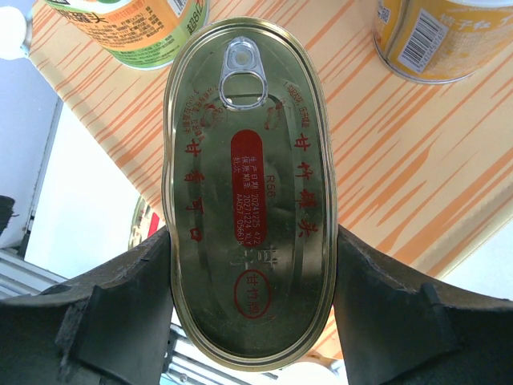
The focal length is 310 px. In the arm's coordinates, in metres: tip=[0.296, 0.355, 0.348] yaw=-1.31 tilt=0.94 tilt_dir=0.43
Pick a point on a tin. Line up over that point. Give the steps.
Tin: at (250, 196)
Spot straight below the gripper: (255, 227)
Offset right in the picture ≈ 0.005 m
Offset up in the picture ≈ 0.014 m
Picture right, in the arm's axes = (cos(yaw), sin(yaw)) = (cos(-1.31), sin(-1.31)) = (0.258, -0.966)
Picture up, in the arm's axes = (-sin(yaw), cos(yaw)) = (0.966, 0.258)
Move = offset right * picture right + offset up * picture up = 0.005 * (0.258, -0.966) + 0.014 * (0.966, 0.258) = (0.015, -0.001) m
Goal = tip + move = (0.296, 0.355) + (0.015, -0.001) = (0.311, 0.354) m
Length of the move = sqrt(0.015^2 + (-0.001)^2) = 0.015 m
Already lined up (within 0.02 m)? 0.015 < 0.02, so yes
